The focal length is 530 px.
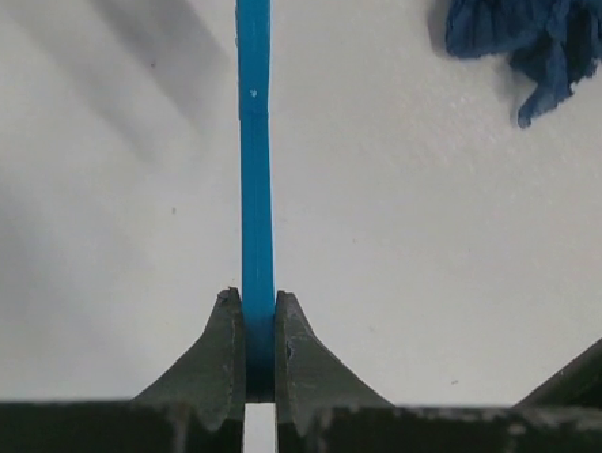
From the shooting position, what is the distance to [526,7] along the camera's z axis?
0.255 metres

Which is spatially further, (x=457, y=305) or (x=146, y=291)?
(x=457, y=305)

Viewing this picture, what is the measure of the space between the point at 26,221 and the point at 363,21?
193 millimetres

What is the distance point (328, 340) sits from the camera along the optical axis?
293 millimetres

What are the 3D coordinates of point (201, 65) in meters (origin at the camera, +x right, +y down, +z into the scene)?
(-0.048, -0.077, 0.253)

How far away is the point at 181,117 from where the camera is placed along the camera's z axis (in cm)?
25.6

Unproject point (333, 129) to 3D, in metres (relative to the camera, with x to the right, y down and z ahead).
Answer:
(0.016, -0.048, 0.268)

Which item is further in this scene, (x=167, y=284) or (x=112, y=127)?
(x=167, y=284)

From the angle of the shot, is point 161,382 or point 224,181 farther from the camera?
point 224,181

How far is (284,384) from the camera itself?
0.082m

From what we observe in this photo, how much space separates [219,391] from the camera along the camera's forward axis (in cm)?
7.9

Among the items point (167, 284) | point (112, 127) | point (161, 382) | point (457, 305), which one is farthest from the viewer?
point (457, 305)

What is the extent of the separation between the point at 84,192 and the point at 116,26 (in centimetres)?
8.0

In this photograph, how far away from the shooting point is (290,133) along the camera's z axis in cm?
26.6

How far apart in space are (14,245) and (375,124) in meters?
0.192

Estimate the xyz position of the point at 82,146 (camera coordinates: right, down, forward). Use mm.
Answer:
(-106, -39, 252)

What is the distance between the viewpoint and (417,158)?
27.8 centimetres

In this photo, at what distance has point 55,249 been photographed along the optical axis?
261 millimetres

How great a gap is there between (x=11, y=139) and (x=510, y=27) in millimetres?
244

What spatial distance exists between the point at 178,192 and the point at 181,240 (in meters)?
0.025

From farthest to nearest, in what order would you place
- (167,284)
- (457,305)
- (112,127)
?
1. (457,305)
2. (167,284)
3. (112,127)

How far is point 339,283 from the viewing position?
0.287 meters

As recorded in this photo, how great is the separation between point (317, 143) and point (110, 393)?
0.570 feet
